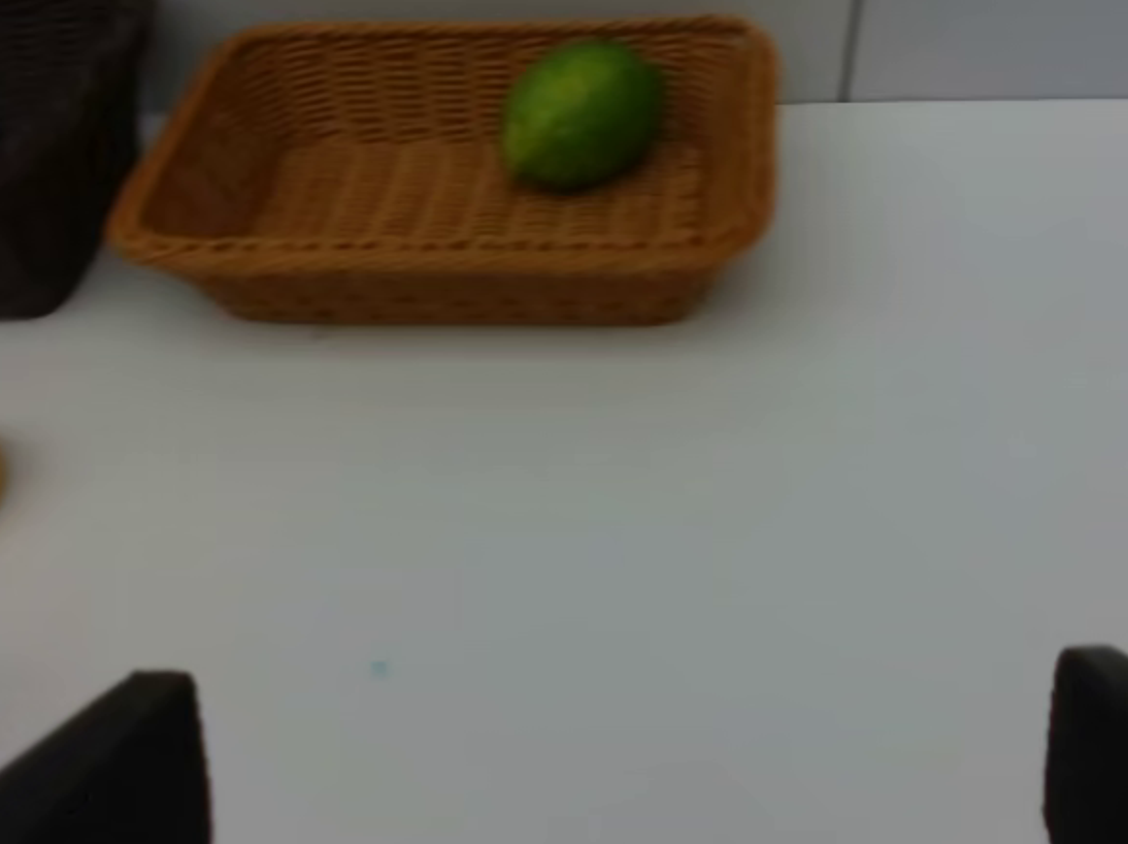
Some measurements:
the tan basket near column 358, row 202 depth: 62.1 centimetres
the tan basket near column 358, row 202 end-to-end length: 28.7 centimetres
